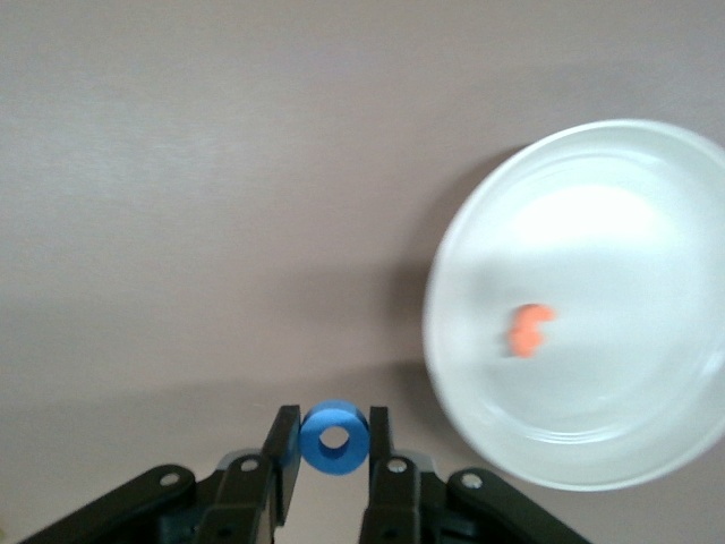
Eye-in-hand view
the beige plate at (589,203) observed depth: 24 centimetres.
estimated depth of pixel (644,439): 26 centimetres.
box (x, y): Can't see any box.
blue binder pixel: Not in view.
